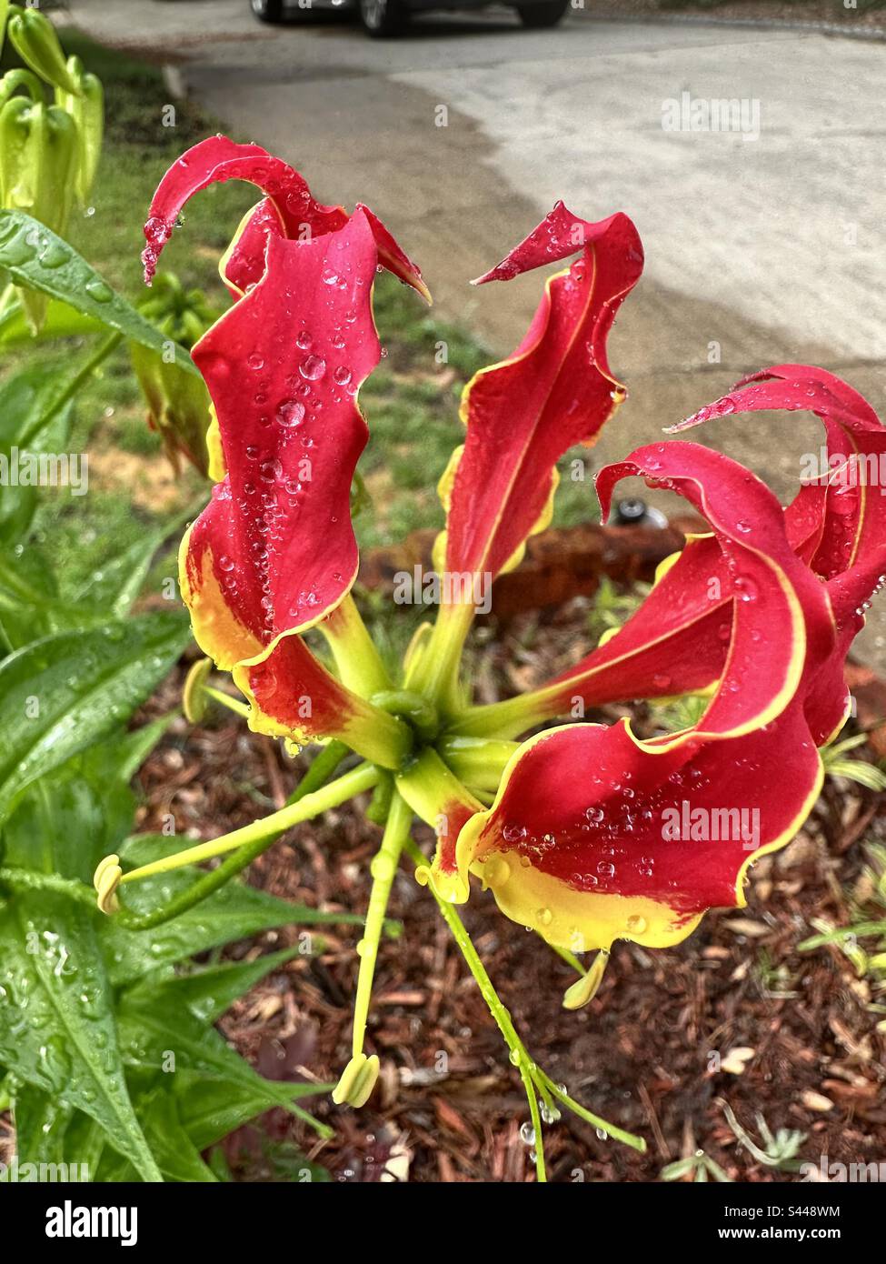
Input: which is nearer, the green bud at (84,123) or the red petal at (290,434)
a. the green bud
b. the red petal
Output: b
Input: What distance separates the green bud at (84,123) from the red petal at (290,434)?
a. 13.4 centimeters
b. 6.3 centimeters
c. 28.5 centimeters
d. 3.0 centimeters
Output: a
